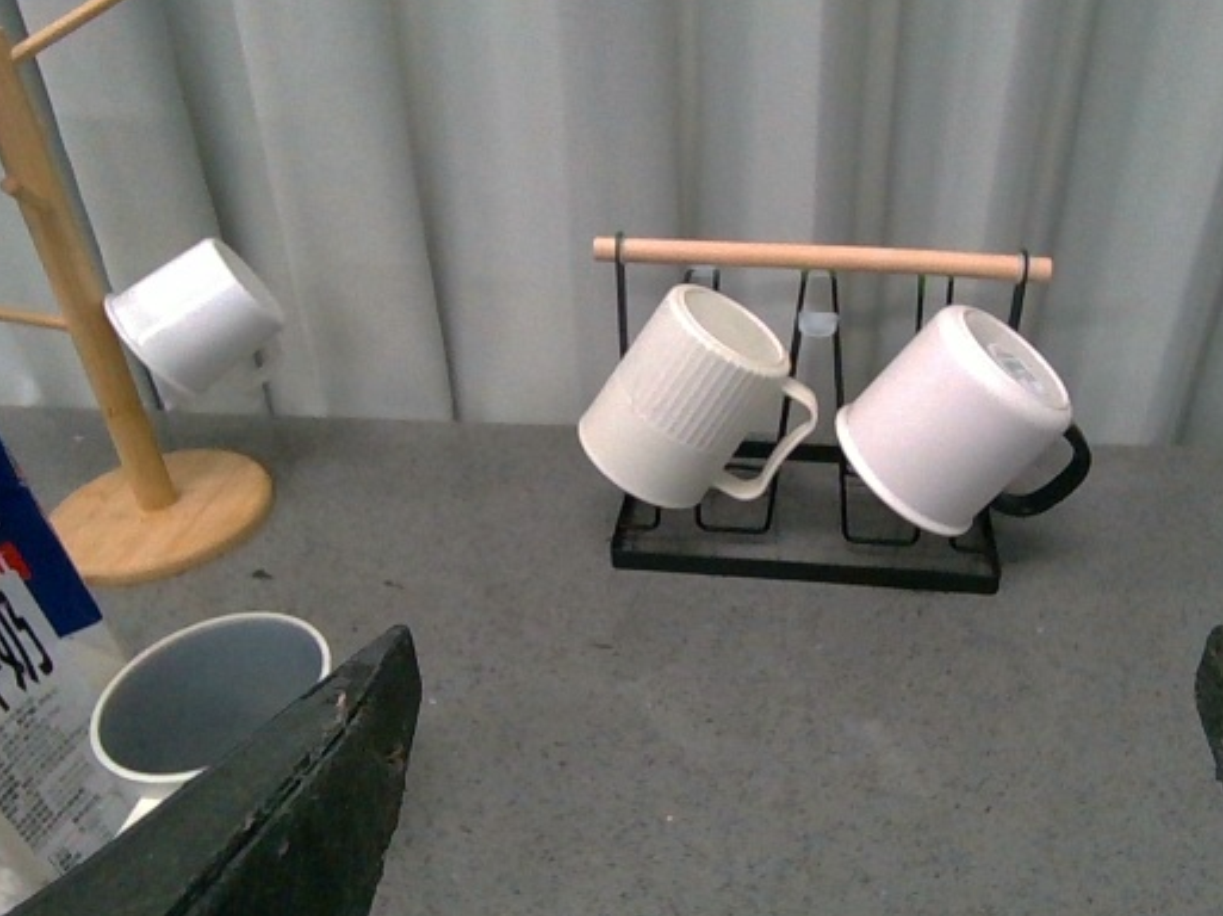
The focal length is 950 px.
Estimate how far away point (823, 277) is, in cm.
54.5
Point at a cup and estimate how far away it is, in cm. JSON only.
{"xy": [702, 378], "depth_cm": 47.5}
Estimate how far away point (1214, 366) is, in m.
0.69
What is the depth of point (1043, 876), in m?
0.39
